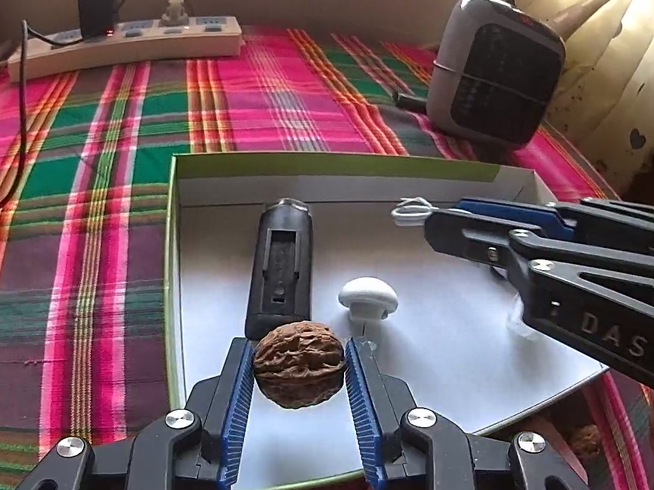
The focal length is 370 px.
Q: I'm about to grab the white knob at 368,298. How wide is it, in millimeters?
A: 21
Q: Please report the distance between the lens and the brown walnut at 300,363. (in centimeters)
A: 10.9
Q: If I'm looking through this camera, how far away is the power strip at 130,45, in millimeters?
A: 294
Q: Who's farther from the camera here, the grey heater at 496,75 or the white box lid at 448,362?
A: grey heater
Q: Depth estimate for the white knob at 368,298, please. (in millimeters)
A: 147
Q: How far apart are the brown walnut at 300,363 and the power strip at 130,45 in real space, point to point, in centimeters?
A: 34.4
